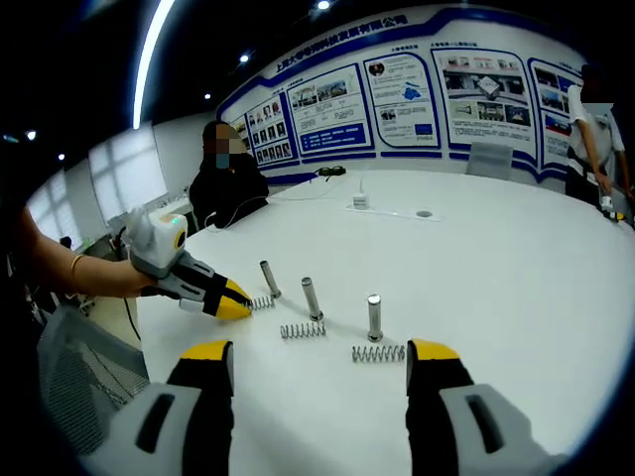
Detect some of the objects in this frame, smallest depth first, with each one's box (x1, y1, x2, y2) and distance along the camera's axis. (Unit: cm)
1. silver metal pin: [367, 294, 383, 343], 19.6 cm
2. silver metal pin: [302, 277, 323, 321], 24.1 cm
3. silver metal pin: [260, 261, 282, 298], 29.3 cm
4. white power adapter: [353, 192, 369, 210], 53.1 cm
5. wall poster: [364, 53, 441, 148], 158.6 cm
6. wall poster: [287, 64, 373, 156], 220.1 cm
7. wall poster: [244, 94, 296, 166], 288.1 cm
8. wall poster: [229, 115, 251, 154], 335.7 cm

